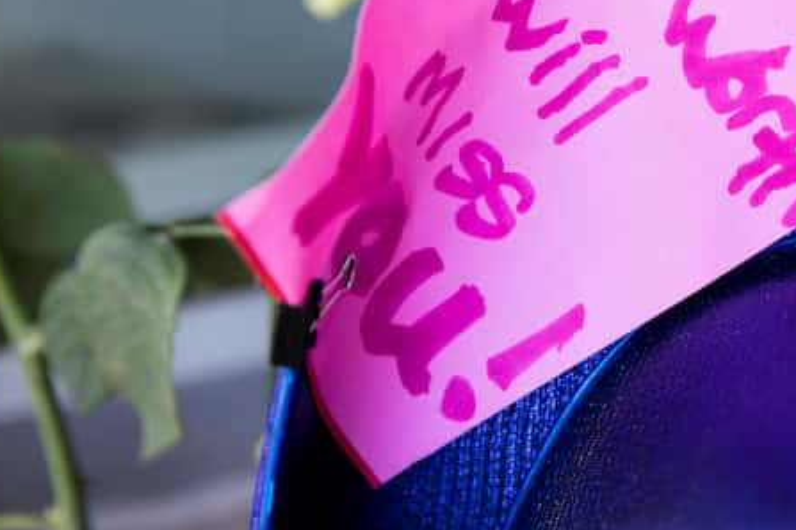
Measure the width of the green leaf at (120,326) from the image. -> About 1.6 inches.
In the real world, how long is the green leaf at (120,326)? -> About 3.0 inches.
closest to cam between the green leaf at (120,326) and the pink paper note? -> The pink paper note.
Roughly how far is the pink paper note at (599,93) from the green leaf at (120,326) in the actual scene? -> About 8.5 inches.
